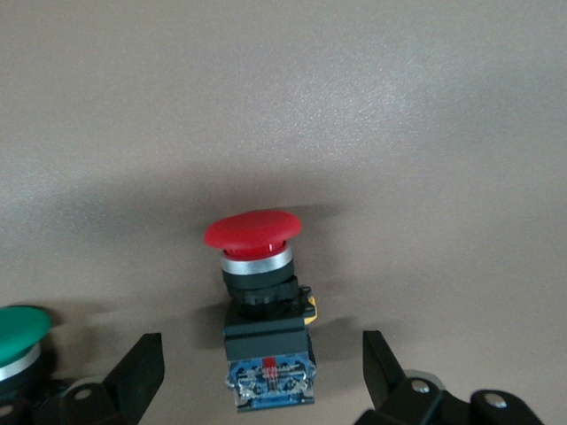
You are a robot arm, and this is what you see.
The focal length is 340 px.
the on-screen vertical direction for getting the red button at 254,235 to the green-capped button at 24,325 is down
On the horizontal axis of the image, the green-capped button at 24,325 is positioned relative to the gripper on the left.
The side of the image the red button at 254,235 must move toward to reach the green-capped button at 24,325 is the left.
